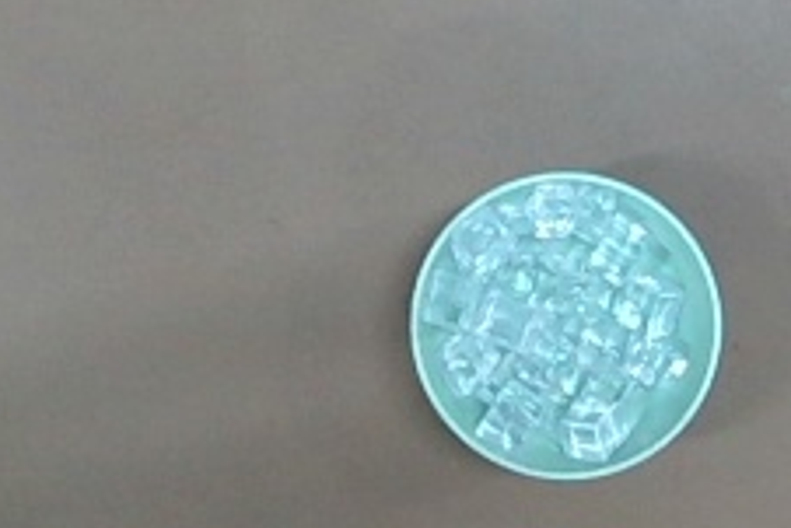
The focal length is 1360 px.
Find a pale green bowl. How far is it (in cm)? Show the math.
Location: (435, 295)
Edge pixels: (411, 326), (722, 326)
Span in the image = 722 - 411 = 311 px
Actual span ≈ 13.6 cm
Distance = focal length * actual span / span in the image = 1360 * 13.6 / 311 = 59.5 cm
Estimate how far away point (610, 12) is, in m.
0.63
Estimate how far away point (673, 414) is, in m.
0.59
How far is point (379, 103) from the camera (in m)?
0.64
